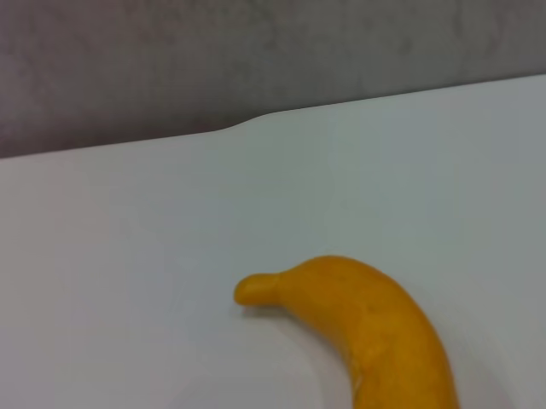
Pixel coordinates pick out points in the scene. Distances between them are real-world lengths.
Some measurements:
line length the spot at pixel (x=60, y=178) to the spot at pixel (x=61, y=315) - 215 millimeters
line length the spot at pixel (x=277, y=134) to the spot at pixel (x=67, y=260) - 215 millimeters
distance camera to the spot at pixel (x=20, y=225) - 441 millimeters
